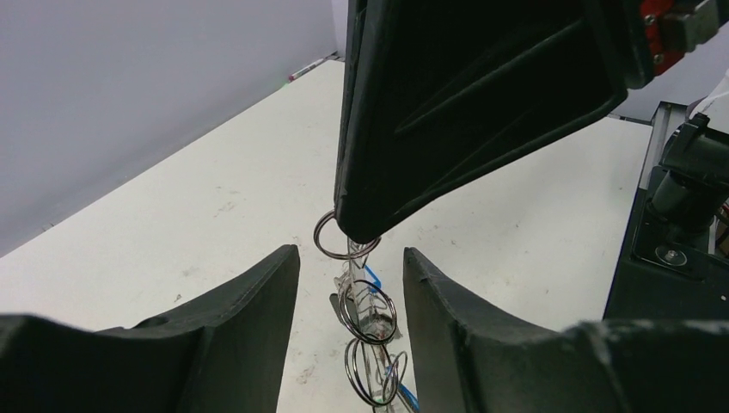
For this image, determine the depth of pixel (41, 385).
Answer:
Approx. 3.6 centimetres
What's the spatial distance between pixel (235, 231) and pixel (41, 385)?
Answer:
Approx. 51.1 centimetres
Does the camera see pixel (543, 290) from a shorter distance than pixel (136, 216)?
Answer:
Yes
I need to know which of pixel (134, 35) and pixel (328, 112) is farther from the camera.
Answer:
Pixel (328, 112)
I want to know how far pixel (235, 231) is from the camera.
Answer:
Approx. 52.4 centimetres
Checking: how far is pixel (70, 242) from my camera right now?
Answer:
Approx. 53.4 centimetres
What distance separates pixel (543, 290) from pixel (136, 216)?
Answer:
Approx. 57.5 centimetres
